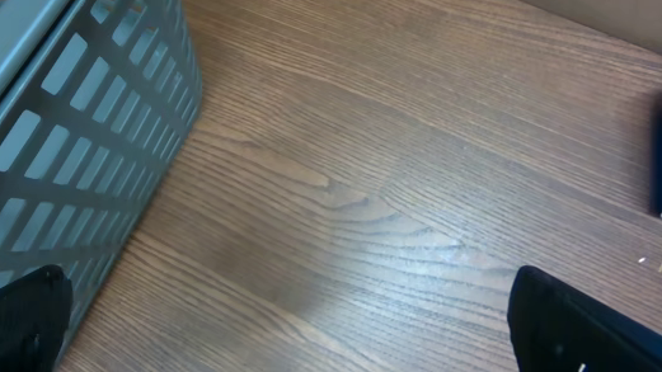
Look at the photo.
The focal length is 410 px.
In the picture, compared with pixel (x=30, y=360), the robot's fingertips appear higher.
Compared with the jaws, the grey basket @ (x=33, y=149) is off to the left.
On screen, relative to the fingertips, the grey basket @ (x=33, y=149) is higher.
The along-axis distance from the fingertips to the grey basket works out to 77 millimetres.
